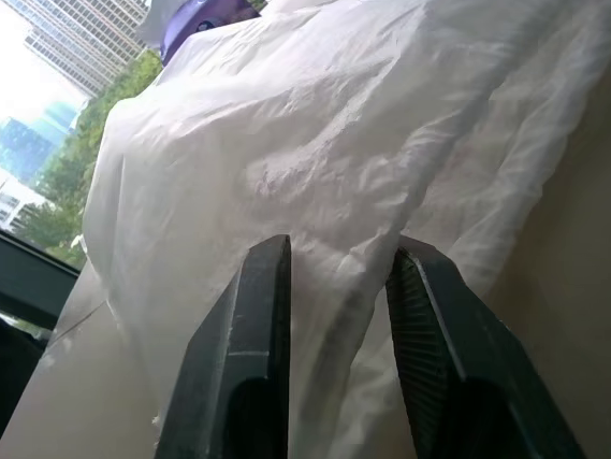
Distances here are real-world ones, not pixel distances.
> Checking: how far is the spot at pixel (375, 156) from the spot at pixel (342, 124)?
1.6 centimetres.
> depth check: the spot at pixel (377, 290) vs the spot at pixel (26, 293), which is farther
The spot at pixel (26, 293).
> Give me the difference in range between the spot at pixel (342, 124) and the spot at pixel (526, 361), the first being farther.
4.7 centimetres.
